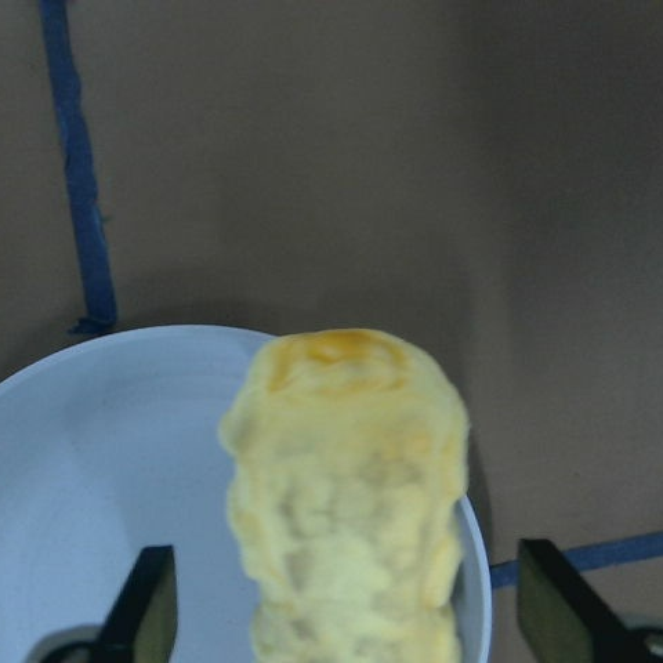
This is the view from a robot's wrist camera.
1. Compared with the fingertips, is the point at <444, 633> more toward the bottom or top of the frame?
bottom
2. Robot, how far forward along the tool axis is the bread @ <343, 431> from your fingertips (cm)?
1.0 centimeters
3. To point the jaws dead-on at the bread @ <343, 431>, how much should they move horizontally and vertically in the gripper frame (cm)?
0.1 centimeters to the right, then 3.1 centimeters up
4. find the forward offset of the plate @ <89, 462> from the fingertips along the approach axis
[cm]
6.5 centimeters
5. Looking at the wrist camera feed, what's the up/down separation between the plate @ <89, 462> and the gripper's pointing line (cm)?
0.5 centimeters up
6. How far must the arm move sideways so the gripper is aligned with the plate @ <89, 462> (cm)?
8.4 centimeters to the left
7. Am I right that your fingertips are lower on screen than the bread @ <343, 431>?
yes
